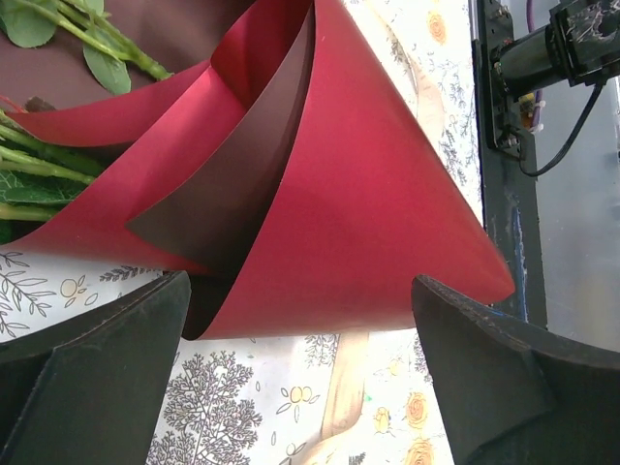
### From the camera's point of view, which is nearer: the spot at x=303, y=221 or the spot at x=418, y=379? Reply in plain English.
Should be the spot at x=303, y=221.

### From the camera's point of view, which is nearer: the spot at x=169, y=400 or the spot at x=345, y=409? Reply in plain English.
Should be the spot at x=169, y=400.

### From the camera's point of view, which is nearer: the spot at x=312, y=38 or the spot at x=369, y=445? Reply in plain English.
Should be the spot at x=312, y=38.

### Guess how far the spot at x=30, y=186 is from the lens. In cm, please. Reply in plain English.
14.3 centimetres.

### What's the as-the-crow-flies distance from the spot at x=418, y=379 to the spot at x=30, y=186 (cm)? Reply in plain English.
They're about 28.5 centimetres apart.

